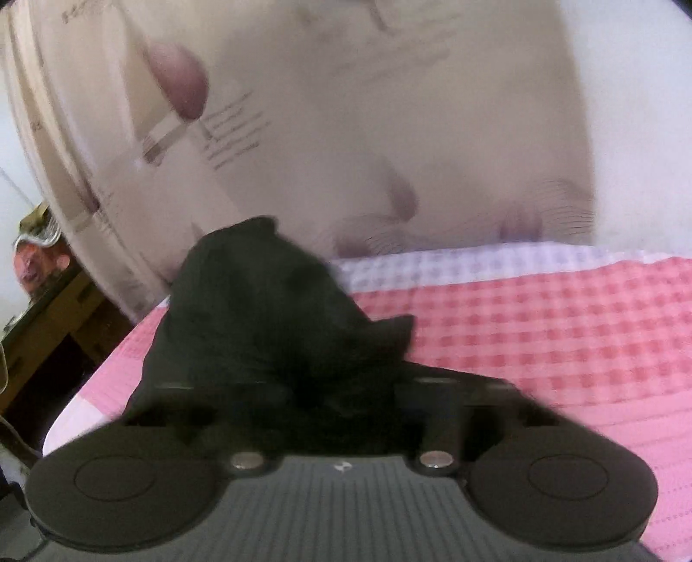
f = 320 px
Which is further off, point 313,151 or point 329,94?
1: point 329,94 2: point 313,151
Answer: 2
how about point 610,337, is it farther than 3.9 inches from the camera
1: No 2: Yes
Answer: 2
What's the range from the camera to point 608,358?
1: 7 inches 2: 11 inches
Answer: 1
what's the real distance point 409,92 to point 509,362
1: 11 inches 2: 31 inches 3: 6 inches 4: 18 inches
Answer: 1
Work out how far point 313,151 is from point 610,337.
1: 15 inches 2: 10 inches
Answer: 1
Which has the lower depth value, point 409,92 or point 509,362?
1: point 409,92 2: point 509,362
Answer: 2
